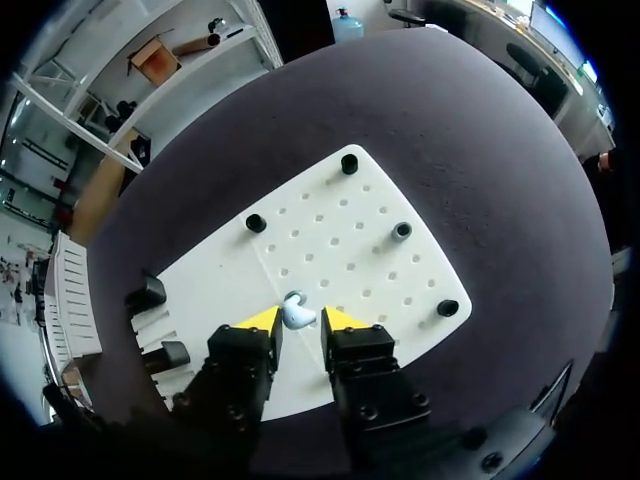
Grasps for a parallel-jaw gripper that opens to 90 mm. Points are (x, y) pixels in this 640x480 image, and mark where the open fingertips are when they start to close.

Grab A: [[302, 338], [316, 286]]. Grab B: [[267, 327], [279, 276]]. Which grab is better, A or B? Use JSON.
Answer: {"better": "A", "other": "slips"}

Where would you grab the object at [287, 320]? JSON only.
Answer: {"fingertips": [[284, 339], [322, 280]]}

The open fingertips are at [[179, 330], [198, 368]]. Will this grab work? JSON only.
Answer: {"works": true}

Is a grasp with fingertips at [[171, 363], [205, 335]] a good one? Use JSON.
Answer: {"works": true}

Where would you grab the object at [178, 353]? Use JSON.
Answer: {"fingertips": [[176, 326], [196, 375]]}

